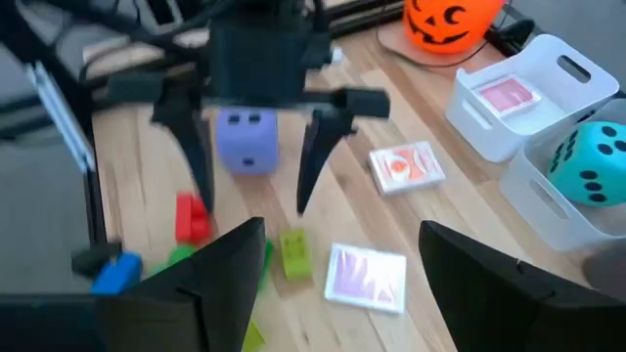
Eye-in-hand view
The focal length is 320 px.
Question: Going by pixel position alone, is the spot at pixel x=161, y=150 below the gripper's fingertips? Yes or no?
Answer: No

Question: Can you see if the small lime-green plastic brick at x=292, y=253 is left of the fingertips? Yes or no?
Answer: Yes

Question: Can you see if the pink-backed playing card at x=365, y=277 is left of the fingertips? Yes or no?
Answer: No

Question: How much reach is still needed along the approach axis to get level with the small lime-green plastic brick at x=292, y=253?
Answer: 239 mm

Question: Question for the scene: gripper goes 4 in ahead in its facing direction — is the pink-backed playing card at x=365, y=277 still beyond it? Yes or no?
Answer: Yes

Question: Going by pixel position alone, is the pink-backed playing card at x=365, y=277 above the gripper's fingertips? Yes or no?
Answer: No

